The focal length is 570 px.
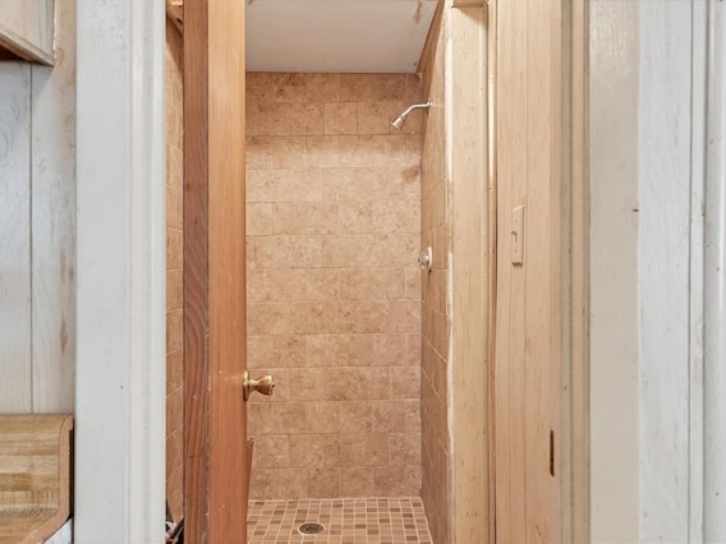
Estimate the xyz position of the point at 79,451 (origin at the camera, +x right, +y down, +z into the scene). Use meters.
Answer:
(-0.33, 0.21, 0.66)

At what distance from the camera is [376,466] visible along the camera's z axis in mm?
3194

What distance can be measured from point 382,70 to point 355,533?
2.42m

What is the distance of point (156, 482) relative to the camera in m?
0.71

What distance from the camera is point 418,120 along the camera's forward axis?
3132 mm

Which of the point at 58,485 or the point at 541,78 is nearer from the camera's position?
the point at 58,485

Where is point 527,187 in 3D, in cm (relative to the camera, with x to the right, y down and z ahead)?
(37, -19, 128)

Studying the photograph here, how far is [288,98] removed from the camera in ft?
10.4

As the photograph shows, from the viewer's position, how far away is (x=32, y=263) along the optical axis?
688 mm

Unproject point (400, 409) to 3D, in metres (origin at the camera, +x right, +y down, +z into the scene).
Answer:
(0.21, 0.77, 3.18)

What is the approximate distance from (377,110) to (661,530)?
9.14 feet

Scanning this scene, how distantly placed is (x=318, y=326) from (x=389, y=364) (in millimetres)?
451

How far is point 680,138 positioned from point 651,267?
161 millimetres

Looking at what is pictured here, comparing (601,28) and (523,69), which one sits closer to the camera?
(601,28)

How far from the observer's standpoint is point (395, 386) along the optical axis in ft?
10.4

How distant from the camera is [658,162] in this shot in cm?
69

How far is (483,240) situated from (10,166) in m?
1.49

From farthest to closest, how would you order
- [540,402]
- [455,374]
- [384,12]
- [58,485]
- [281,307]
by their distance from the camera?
[281,307], [384,12], [455,374], [540,402], [58,485]

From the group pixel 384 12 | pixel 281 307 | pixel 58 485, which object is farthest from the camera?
pixel 281 307

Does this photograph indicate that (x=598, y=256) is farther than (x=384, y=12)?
No

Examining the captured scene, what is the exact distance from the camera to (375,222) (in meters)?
3.18

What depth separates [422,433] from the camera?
310cm

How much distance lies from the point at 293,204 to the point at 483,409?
5.59 ft
